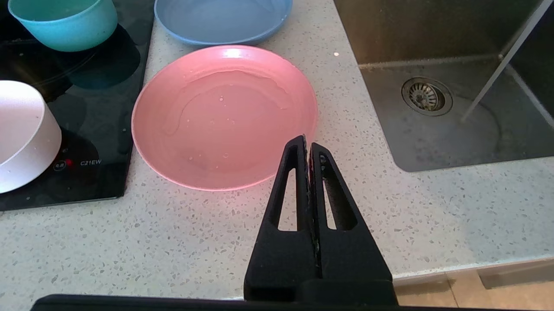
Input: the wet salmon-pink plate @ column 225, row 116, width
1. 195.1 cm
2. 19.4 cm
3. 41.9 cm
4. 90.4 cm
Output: 2
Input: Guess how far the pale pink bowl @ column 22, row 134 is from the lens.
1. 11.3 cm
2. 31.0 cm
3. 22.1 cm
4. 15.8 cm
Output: 2
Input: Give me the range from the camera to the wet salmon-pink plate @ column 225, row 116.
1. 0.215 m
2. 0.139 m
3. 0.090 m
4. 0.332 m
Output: 4
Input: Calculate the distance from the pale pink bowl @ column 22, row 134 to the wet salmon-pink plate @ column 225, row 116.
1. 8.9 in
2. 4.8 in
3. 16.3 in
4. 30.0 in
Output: 1
